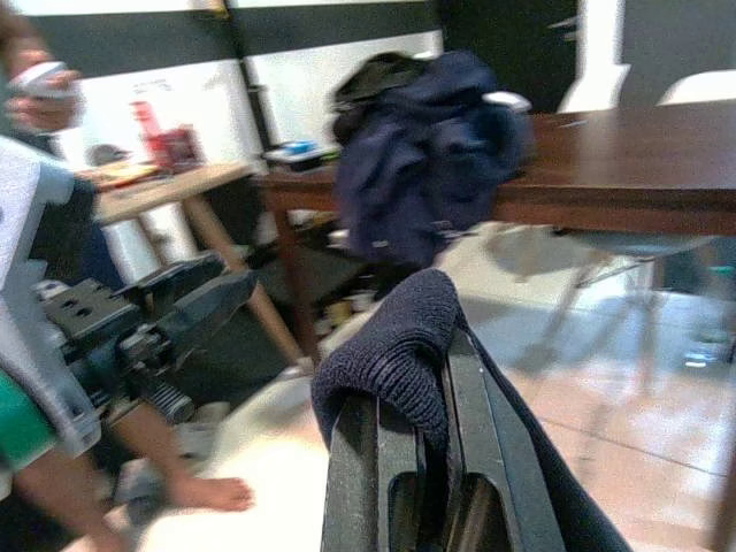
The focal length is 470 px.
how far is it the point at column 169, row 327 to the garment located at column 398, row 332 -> 17.1 cm
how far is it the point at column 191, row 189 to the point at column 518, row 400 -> 113.0 cm
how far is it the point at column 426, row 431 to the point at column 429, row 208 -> 64.4 cm
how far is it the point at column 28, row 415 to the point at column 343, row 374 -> 14.8 cm
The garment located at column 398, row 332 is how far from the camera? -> 7.9 cm
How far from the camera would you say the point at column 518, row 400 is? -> 8.4 cm
